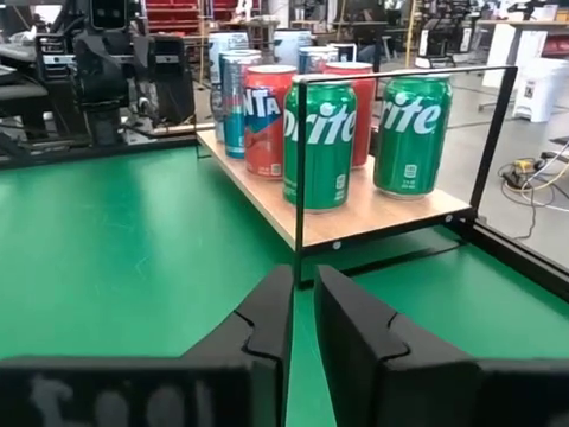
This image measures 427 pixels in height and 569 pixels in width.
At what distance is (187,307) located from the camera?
32.3 cm

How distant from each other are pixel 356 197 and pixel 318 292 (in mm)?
317

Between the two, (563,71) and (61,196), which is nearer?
(61,196)

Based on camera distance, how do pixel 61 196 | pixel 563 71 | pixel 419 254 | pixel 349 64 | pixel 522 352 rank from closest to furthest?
1. pixel 522 352
2. pixel 419 254
3. pixel 349 64
4. pixel 61 196
5. pixel 563 71

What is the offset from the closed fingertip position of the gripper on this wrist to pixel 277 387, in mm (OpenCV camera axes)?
(-7, 9, -48)

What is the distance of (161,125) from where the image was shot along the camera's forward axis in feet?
2.456

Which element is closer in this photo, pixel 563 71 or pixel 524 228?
pixel 524 228

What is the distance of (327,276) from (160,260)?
32.2 centimetres

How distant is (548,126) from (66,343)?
16.573ft

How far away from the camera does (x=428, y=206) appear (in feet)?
1.279

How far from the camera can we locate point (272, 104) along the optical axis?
15.89 inches

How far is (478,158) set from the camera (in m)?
3.306

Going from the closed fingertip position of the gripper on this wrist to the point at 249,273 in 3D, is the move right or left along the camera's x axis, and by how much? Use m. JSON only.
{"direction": "left", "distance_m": 0.040}

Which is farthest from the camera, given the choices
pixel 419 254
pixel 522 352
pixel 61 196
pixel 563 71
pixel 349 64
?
pixel 563 71

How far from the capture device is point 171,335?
11.57 inches

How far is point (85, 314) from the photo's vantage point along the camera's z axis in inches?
12.27

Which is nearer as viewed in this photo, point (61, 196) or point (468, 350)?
point (468, 350)

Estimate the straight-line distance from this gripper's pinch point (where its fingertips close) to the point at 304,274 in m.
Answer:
0.254

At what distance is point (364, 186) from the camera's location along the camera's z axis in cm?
43.3

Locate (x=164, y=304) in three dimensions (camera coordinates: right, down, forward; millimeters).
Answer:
(-104, 78, 325)

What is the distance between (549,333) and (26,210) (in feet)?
1.883

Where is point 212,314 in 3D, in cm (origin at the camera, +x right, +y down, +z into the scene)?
(-6.0, 8.4, 31.5)

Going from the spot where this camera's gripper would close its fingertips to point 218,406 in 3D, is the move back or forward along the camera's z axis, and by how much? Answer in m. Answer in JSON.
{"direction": "back", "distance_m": 0.075}

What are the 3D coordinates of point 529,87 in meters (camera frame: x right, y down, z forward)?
(2.817, -1.457, 4.490)

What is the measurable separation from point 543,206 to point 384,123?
2.567 m

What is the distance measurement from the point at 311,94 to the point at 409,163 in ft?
0.425

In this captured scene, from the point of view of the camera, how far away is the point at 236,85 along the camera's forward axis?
0.470 meters
